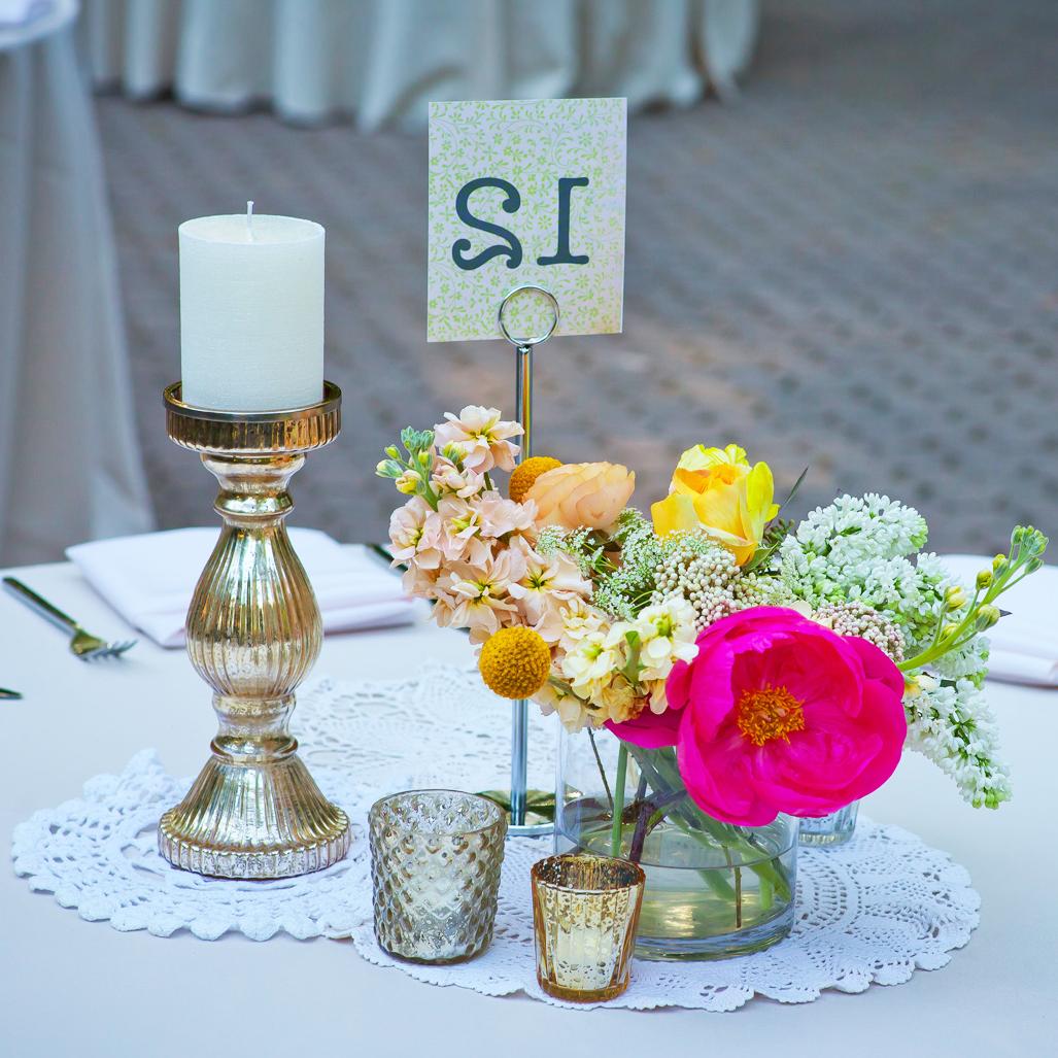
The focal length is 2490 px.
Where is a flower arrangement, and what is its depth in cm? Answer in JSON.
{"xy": [705, 618], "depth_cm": 117.2}
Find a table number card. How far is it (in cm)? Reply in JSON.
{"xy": [525, 216], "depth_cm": 137.4}
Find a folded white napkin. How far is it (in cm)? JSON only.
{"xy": [184, 553], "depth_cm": 172.7}
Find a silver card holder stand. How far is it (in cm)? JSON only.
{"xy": [518, 707], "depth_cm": 137.6}
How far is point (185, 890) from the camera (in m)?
1.278
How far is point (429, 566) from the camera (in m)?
1.202
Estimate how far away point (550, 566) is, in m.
1.187
